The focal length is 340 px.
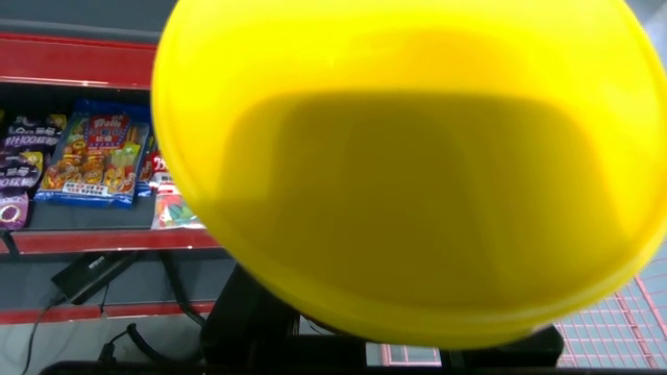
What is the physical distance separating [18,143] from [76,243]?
239mm

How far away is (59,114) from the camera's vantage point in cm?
70.0

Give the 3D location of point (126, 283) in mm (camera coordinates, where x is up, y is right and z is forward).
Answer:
(-262, -560, 934)

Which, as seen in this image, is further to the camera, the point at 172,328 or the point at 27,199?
the point at 172,328

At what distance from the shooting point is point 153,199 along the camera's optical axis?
652 mm

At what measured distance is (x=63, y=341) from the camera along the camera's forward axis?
36.48 inches

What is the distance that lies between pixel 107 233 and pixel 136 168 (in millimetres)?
131

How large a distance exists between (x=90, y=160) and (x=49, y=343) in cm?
62.9

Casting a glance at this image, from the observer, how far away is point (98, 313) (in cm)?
92.1

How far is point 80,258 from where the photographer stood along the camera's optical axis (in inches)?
35.69

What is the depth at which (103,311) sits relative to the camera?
0.92m

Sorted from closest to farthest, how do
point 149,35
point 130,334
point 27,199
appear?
point 149,35, point 27,199, point 130,334

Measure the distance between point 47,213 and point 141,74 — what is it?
483 millimetres

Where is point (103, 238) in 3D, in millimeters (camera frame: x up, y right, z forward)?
(-91, -416, 624)

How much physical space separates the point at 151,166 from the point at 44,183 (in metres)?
0.18

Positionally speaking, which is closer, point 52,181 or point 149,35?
point 149,35

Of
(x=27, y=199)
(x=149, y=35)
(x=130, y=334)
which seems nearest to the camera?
(x=149, y=35)

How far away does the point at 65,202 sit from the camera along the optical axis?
2.026 feet

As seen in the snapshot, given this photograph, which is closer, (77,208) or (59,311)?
(77,208)

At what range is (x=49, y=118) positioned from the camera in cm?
69.2

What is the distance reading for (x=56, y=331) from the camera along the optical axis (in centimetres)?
93.3

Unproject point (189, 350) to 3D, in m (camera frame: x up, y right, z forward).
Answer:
(-0.445, -0.387, 0.932)

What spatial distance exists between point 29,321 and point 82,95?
25.03 inches
